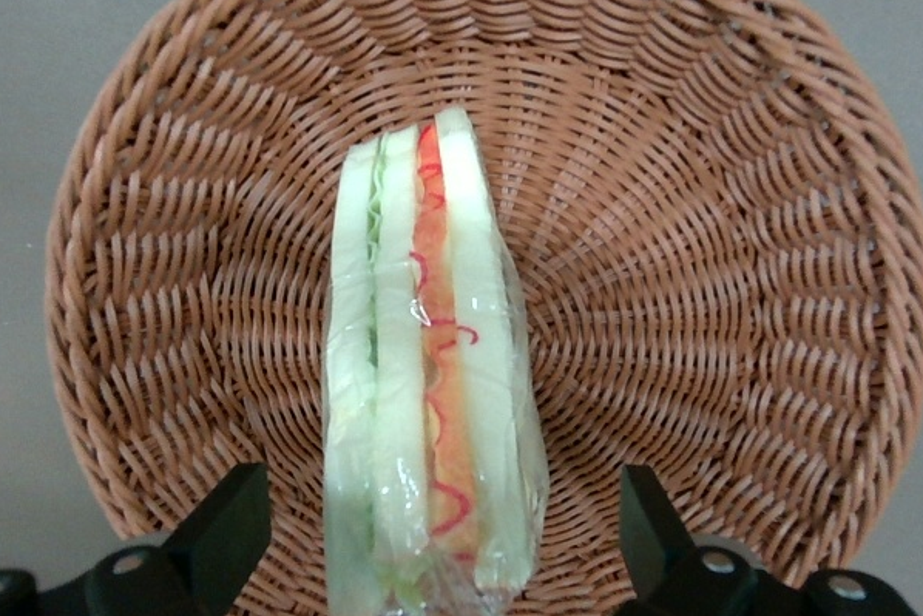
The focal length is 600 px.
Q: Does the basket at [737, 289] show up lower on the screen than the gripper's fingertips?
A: No.
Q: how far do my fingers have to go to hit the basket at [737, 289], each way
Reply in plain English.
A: Move the gripper 10.8 centimetres right, 3.8 centimetres up and 7.6 centimetres forward.
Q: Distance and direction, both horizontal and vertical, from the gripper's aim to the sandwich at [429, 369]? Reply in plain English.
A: Just 0.4 centimetres left and 3.3 centimetres up.
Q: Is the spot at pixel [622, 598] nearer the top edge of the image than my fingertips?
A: No.
